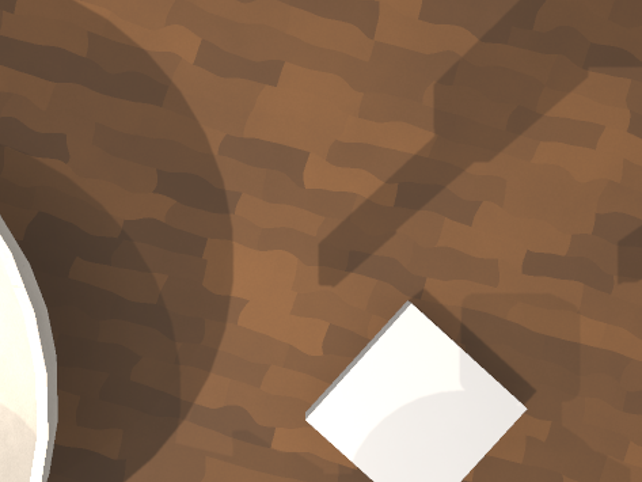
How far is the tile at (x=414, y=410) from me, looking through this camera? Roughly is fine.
219 millimetres
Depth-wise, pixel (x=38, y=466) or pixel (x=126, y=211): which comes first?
Pixel (x=38, y=466)
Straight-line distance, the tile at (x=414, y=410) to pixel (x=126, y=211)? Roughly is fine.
135 millimetres
